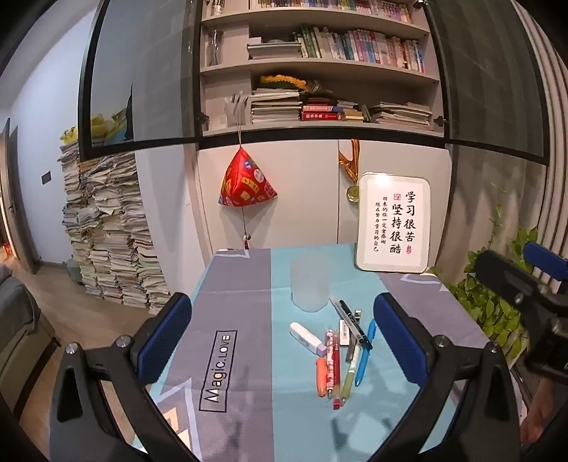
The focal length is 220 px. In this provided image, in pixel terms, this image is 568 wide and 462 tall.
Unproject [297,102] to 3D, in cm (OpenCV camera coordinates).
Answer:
(4.4, -48.3, 71.3)

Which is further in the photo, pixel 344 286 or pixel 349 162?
pixel 349 162

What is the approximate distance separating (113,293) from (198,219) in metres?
0.952

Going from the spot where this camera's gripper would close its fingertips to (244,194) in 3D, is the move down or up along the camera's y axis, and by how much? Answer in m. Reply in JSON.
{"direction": "up", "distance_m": 0.149}

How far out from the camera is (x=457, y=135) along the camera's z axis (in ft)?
2.133

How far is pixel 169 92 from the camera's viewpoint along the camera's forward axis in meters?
0.543

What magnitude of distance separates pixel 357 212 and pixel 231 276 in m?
0.541

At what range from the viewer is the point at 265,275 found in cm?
51.5

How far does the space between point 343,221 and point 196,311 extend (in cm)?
62.7

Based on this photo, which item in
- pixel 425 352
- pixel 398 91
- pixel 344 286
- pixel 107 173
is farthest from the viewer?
pixel 398 91

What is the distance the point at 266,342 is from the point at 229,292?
16.3 cm

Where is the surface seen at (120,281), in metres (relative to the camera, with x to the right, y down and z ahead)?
(-0.998, 0.302, 1.015)

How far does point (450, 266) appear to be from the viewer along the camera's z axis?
87.1 cm

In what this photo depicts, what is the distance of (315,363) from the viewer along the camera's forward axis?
0.926 feet

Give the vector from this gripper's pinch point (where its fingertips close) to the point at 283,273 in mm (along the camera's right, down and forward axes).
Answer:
(-6, 66, 388)

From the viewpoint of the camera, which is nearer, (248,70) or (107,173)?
(248,70)

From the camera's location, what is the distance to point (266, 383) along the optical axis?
9.91 inches

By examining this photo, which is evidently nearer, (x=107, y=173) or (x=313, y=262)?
(x=313, y=262)

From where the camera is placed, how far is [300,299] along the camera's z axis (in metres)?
0.387

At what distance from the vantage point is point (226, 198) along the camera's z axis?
698mm

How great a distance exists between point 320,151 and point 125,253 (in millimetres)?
1085

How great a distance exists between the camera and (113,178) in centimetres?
77.5

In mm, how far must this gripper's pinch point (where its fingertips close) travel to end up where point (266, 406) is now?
212

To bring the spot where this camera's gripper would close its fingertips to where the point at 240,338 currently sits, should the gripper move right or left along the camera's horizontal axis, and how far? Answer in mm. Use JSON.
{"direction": "left", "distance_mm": 77}

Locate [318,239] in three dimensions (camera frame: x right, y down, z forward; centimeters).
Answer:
(13.0, 3.0, 86.0)

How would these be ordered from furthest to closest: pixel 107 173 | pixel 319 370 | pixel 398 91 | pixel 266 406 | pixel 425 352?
pixel 398 91 → pixel 107 173 → pixel 319 370 → pixel 266 406 → pixel 425 352

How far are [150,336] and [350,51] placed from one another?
1.094 meters
